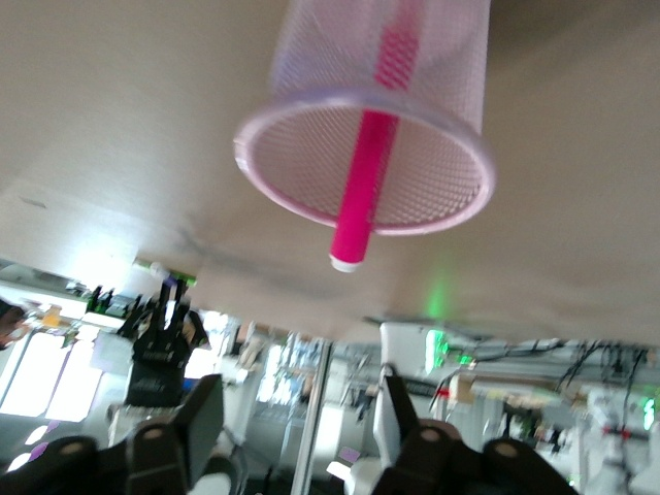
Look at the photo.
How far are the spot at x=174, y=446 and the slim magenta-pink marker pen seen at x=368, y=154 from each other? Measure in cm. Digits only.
11.2
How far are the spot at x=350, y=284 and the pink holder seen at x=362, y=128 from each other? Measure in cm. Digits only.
47.9
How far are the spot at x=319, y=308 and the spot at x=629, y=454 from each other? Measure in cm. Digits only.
90.3
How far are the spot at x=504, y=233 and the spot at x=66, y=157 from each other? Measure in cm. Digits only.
42.1
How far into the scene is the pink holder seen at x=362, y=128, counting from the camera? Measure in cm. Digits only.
14.7
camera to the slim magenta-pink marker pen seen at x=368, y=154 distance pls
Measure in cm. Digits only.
14.7
